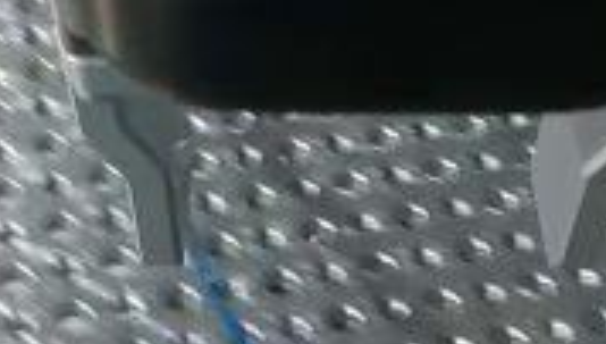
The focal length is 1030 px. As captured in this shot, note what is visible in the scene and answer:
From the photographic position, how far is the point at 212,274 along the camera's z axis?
0.29 meters

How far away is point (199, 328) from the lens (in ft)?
0.91

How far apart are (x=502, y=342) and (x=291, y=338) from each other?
2.27 inches

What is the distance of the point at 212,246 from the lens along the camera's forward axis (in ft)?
0.95

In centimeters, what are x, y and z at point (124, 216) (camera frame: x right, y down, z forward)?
(-5.1, 1.3, 29.3)

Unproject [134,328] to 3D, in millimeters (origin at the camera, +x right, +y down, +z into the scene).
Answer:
(-45, 42, 275)

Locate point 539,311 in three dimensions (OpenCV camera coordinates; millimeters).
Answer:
(66, 39, 288)

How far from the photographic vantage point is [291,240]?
0.29 meters

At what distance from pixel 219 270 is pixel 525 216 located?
0.09 m

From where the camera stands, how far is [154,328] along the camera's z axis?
27.5 centimetres

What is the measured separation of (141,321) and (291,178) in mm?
63

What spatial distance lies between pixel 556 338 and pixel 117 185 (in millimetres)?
131

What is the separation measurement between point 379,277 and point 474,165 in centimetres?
5.0

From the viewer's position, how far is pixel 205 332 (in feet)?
0.91

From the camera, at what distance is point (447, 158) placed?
314mm

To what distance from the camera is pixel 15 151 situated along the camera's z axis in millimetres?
303

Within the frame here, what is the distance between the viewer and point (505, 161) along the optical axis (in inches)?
12.42

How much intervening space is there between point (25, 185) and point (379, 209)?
10.3cm
